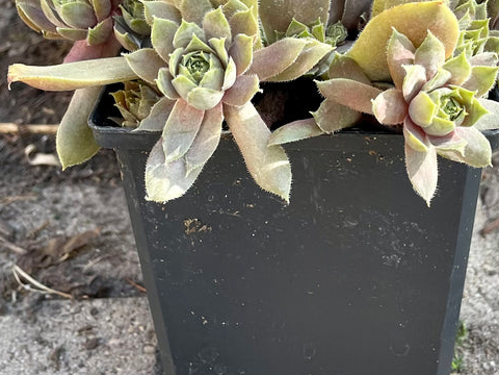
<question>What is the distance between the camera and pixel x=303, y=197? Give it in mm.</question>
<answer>339 mm</answer>
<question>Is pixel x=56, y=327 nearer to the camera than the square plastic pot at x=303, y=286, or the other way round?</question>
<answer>the square plastic pot at x=303, y=286</answer>
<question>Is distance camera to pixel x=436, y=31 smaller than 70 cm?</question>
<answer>yep</answer>
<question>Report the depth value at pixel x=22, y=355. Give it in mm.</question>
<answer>410 mm</answer>
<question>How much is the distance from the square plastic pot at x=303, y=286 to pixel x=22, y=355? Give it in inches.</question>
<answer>4.4 in</answer>
